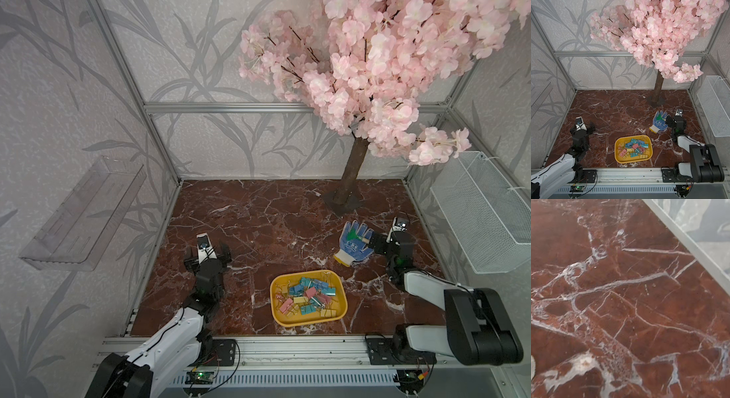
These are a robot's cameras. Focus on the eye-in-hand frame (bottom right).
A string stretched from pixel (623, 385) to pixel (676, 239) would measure 20.4 centimetres.
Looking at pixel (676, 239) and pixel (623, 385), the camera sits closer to pixel (623, 385).
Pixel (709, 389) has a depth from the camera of 21.5 centimetres.
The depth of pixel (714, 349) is 24.0 centimetres.
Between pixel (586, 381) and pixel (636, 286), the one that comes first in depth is pixel (586, 381).
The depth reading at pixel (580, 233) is 30.2 centimetres.
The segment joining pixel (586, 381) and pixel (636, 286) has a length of 12.0 centimetres.
